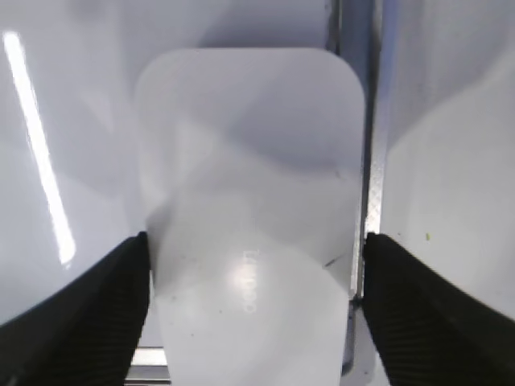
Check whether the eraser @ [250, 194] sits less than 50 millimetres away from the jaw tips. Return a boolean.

true

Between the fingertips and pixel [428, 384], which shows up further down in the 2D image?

pixel [428, 384]

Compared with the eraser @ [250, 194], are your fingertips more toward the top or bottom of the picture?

bottom

